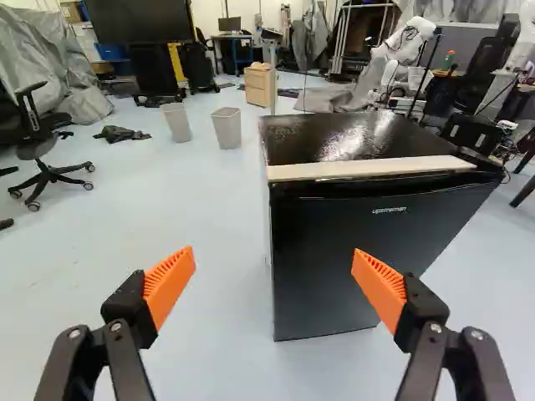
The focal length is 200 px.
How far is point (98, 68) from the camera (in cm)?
434.0
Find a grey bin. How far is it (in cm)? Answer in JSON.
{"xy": [227, 117], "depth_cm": 203.0}
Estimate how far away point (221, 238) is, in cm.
128.1
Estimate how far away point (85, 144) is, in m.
2.444
